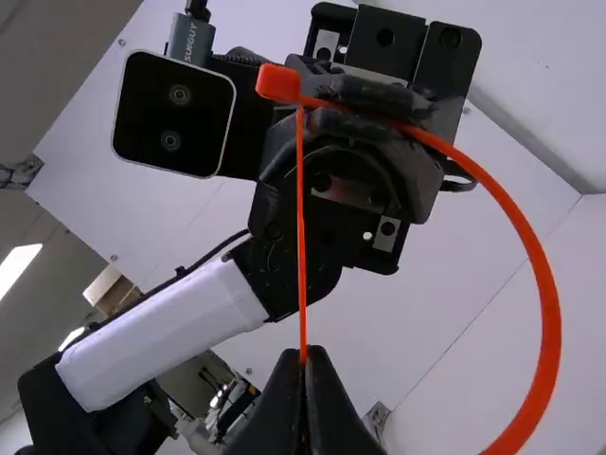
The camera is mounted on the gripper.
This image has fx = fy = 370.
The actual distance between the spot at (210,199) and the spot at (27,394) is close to 557 mm.
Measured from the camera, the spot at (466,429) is 589 mm away.
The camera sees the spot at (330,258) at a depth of 163 mm.
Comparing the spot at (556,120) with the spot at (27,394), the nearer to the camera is the spot at (27,394).
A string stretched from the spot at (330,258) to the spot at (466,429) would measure 580 mm.
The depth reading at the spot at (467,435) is 579 mm.
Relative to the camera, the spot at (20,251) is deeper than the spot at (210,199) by 1651 mm.
